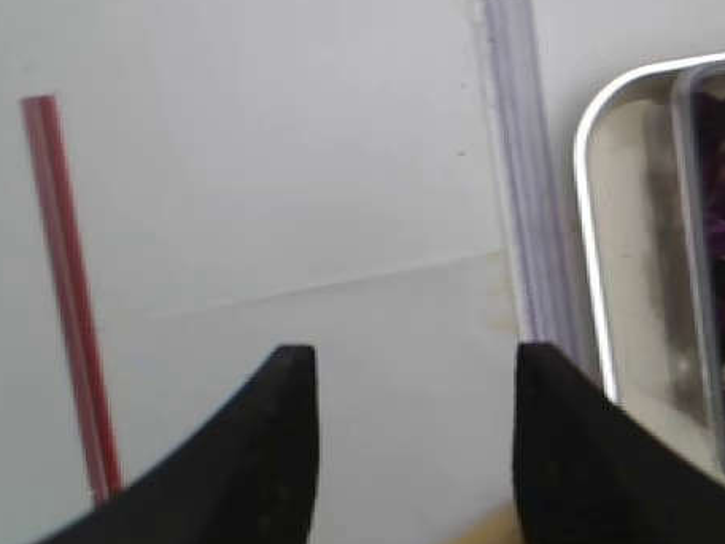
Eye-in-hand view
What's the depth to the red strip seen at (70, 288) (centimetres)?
29.0 centimetres
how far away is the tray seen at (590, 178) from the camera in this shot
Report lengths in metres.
0.279 metres
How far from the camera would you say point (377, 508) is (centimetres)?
29.9 centimetres
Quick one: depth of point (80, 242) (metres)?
0.288 metres
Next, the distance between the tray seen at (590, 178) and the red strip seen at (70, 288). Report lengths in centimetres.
19.2 centimetres
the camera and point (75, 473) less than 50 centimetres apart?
yep
